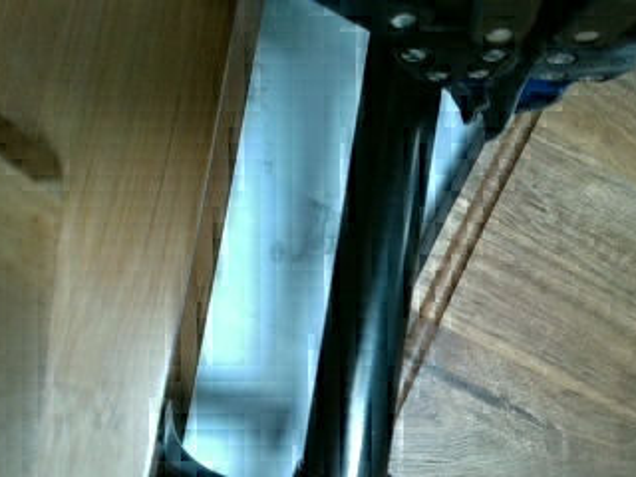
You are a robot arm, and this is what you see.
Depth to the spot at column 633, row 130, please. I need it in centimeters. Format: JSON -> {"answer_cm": 23.6}
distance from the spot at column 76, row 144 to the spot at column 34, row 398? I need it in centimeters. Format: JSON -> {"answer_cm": 3.8}
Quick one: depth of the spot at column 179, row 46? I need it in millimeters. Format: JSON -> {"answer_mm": 101}
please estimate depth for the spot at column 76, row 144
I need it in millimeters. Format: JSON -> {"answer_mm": 97}
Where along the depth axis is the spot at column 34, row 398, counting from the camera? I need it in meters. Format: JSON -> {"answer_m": 0.092}
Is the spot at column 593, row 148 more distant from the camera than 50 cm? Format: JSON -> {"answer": false}
